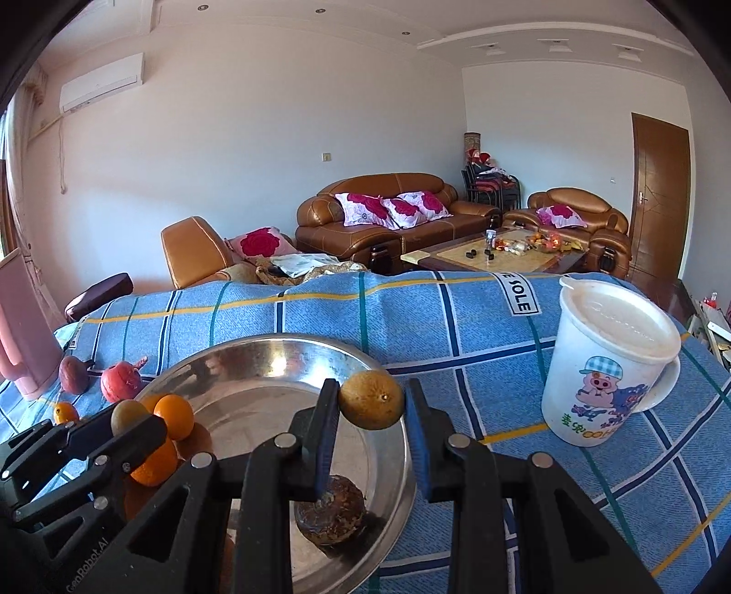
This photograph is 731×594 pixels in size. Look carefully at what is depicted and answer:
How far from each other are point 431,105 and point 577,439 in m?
4.159

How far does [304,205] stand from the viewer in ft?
7.957

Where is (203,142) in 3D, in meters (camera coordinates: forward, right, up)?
(1.725, -1.383, 1.447)

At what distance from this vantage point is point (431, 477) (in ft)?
0.220

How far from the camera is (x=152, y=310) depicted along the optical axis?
0.276 meters

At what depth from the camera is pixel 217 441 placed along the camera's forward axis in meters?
0.183

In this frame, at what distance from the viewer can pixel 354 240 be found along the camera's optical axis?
195.5cm

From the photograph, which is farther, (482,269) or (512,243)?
(512,243)

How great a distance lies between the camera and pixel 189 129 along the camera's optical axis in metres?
1.590

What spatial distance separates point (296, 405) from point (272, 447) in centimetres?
14.7

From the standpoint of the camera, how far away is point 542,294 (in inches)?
9.67

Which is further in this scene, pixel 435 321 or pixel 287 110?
pixel 287 110

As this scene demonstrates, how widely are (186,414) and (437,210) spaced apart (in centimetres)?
287.7

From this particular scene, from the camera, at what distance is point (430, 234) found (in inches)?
90.76

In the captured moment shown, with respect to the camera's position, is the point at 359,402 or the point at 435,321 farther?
the point at 435,321

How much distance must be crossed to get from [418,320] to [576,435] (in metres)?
0.166

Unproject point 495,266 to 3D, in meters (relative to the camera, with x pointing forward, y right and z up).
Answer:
(1.322, 0.651, 0.249)

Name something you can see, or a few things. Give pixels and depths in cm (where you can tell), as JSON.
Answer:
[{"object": "pink jug", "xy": [22, 328]}, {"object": "yellowish citrus fruit", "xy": [370, 405], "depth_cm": 10.6}, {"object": "dark brown fruit", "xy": [329, 509], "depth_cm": 11.5}, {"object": "steel bowl", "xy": [256, 357], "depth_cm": 23.7}, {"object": "cartoon pig", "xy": [607, 365], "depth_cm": 11.2}]
